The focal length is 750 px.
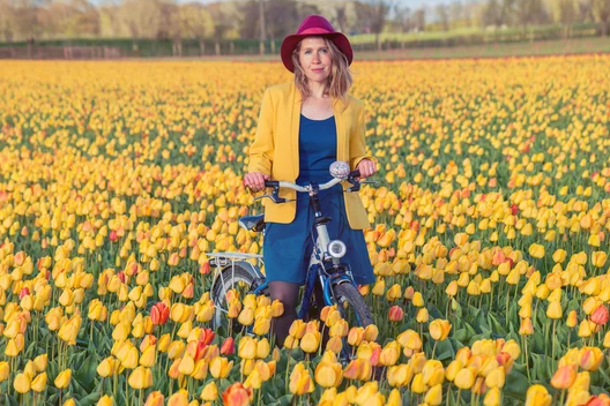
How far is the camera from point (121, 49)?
218ft

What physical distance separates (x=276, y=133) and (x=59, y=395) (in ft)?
5.20

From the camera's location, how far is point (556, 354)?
145 inches

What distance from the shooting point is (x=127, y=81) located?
84.5 feet

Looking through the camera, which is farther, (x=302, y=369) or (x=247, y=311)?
(x=247, y=311)

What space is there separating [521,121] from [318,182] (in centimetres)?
1027

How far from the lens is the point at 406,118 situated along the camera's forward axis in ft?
43.0

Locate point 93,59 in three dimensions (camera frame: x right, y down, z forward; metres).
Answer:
(-15.24, -10.34, 53.49)

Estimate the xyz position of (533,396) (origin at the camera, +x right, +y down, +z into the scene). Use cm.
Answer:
(69, 59, 226)

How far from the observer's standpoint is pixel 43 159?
10.1 meters

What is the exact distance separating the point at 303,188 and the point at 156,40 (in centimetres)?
7518

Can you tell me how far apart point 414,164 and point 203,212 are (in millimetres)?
3879

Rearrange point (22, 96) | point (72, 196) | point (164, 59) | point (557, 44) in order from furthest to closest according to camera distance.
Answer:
point (164, 59) > point (557, 44) > point (22, 96) > point (72, 196)

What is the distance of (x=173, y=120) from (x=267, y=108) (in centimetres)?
1153

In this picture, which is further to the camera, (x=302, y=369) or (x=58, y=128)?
(x=58, y=128)

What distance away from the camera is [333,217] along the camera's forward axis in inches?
147

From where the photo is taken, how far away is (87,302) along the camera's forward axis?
475 centimetres

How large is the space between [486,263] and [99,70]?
31165mm

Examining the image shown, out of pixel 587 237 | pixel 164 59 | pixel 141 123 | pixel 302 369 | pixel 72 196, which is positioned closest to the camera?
pixel 302 369

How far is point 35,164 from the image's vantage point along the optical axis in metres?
9.09

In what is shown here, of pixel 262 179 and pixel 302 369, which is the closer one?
pixel 302 369

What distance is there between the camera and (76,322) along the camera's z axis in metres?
3.19

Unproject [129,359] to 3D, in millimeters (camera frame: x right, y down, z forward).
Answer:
(-664, 593, 2820)
